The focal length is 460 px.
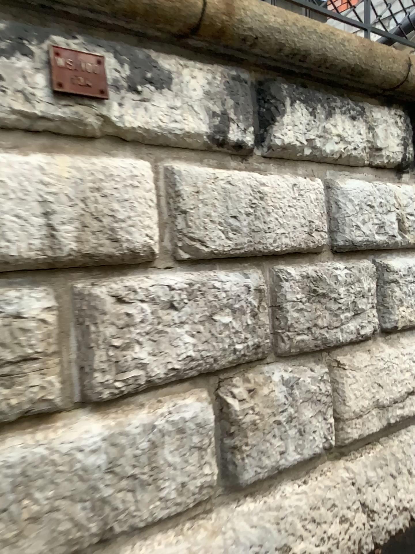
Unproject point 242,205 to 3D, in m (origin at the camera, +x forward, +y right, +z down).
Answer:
(1.86, 0.14, -0.26)

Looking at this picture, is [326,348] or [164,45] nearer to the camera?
[164,45]

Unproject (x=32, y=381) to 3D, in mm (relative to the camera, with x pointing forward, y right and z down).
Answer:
(1365, -520, 328)

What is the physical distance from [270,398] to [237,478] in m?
0.33

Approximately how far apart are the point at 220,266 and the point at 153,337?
0.44 meters

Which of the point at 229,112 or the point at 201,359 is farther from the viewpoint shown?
the point at 229,112

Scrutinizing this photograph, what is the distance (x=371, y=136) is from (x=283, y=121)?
25.3 inches

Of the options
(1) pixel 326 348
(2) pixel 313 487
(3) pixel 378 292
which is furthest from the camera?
(3) pixel 378 292

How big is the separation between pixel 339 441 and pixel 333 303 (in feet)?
2.15

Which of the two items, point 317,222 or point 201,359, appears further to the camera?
point 317,222

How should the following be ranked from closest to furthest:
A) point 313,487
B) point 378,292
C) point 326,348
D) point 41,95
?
point 41,95 < point 313,487 < point 326,348 < point 378,292

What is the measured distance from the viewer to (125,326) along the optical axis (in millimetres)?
1536

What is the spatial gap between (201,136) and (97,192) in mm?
529

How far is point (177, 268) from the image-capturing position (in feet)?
5.74

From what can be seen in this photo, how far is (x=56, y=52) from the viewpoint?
147 centimetres

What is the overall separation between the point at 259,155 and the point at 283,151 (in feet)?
0.42

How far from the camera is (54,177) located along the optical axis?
1.43m

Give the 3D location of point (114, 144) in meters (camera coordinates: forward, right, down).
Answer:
(1.64, -0.33, -0.45)

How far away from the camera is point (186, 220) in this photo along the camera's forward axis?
5.68ft

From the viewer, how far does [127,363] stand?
154 centimetres

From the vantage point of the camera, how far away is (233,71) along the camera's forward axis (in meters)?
1.92

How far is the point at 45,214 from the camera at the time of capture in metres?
1.41

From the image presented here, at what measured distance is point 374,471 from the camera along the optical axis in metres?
2.20
